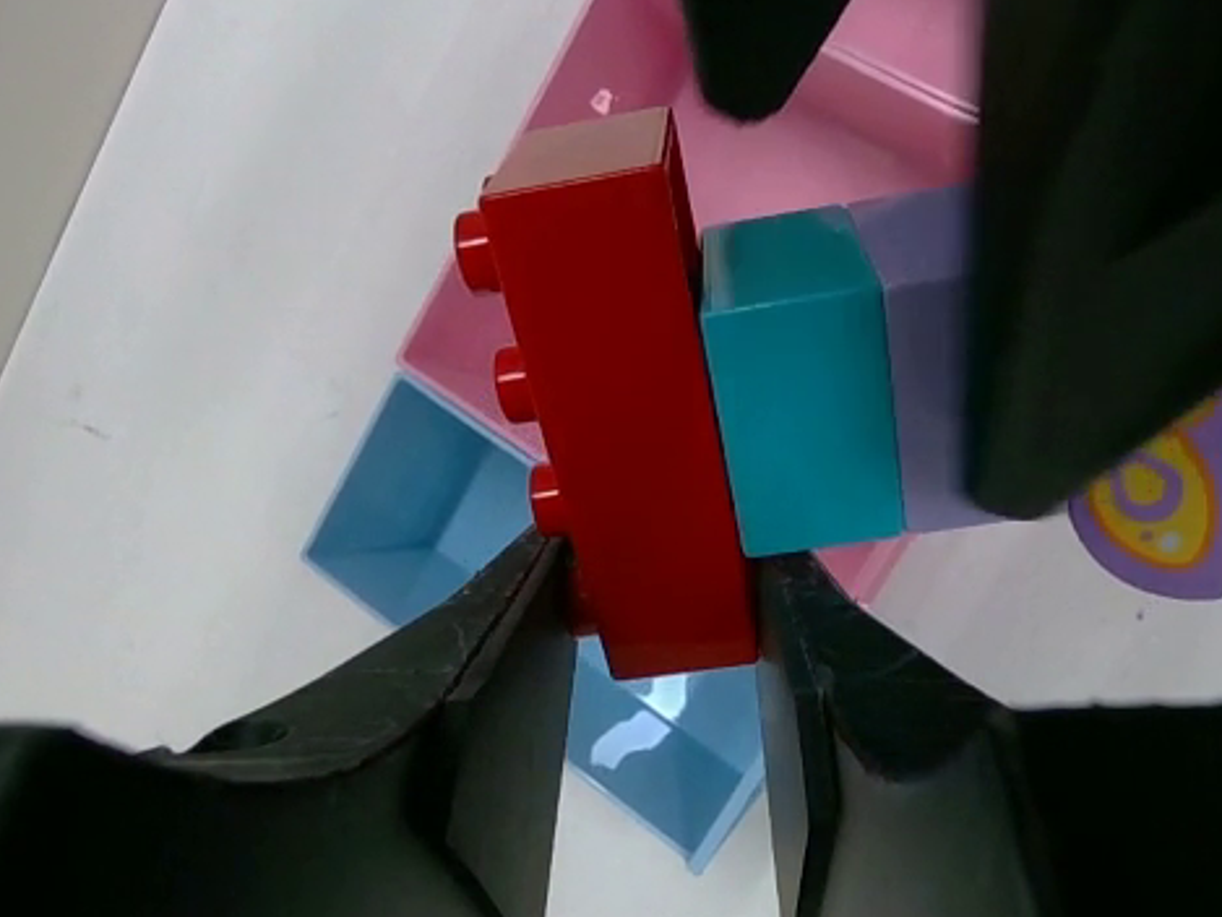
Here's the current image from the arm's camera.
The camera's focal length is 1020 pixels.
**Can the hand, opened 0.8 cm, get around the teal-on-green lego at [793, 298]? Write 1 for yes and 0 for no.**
0

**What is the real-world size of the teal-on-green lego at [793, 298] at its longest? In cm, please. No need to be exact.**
It's 4 cm long.

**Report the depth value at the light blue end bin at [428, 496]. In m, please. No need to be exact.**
Somewhere near 0.38 m.

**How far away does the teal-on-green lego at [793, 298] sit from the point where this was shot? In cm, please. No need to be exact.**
11 cm or so.

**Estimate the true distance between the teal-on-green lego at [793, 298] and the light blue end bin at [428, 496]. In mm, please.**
303 mm

